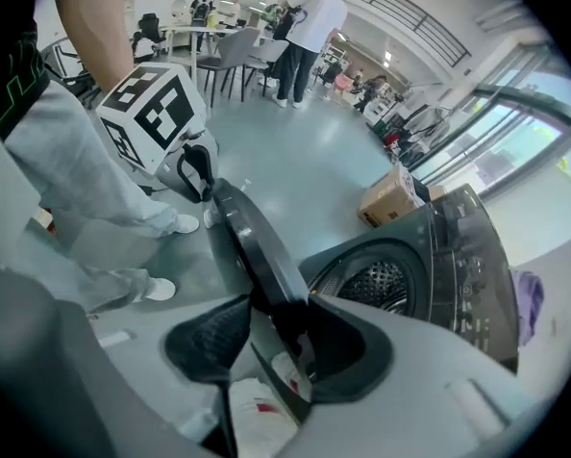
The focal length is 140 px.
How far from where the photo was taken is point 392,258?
0.35 m

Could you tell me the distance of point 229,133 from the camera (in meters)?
1.09

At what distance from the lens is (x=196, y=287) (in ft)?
2.15

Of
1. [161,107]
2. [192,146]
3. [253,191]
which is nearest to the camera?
[161,107]

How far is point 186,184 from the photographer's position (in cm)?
18.5

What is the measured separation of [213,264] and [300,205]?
72.4 cm

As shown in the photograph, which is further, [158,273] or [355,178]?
[355,178]

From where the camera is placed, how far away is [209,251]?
2.438ft

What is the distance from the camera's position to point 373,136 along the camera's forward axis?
2.60 metres

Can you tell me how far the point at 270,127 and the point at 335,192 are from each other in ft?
3.15

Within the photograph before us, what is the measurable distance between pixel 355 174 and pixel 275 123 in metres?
1.09

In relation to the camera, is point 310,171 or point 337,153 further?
point 337,153

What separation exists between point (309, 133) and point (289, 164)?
71.6 centimetres

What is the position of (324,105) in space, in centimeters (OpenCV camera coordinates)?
(77.9, -236.0, 223.4)

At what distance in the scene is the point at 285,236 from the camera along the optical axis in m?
0.95

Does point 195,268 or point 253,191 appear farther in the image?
point 253,191

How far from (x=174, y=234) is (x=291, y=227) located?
736 millimetres

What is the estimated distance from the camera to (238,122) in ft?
3.90

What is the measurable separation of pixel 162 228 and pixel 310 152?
56.81 inches

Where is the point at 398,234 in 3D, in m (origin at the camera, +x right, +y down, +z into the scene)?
(0.333, 0.018, 0.372)

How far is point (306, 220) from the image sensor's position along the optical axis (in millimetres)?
1062

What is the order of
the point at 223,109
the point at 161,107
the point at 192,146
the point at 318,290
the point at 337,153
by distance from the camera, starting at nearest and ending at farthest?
the point at 161,107 < the point at 192,146 < the point at 318,290 < the point at 223,109 < the point at 337,153

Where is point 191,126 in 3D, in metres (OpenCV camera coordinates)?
(-0.104, -0.114, 0.123)
